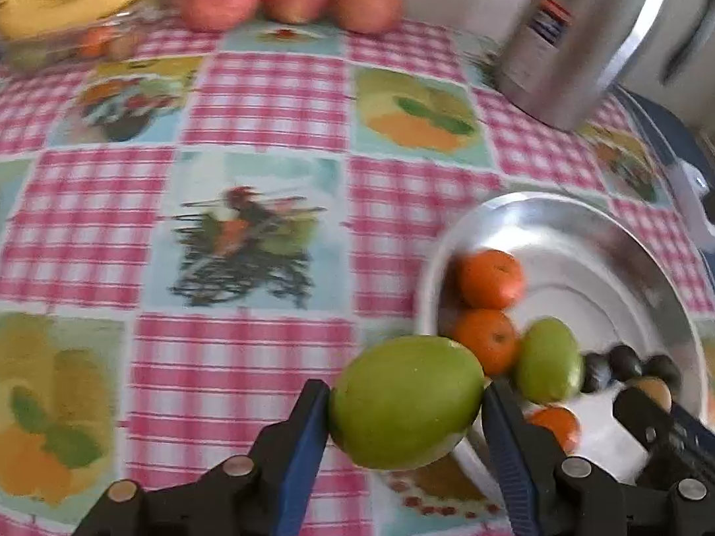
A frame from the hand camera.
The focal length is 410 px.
Straight-line distance, the metal dish at (590,275) to the green fruit at (403,403): 24.2 centimeters.
The physical width of the green fruit at (403,403) comes out to 4.4 centimeters.
Of the pair the metal dish at (590,275) and the green fruit at (403,403), the one farther out is the metal dish.
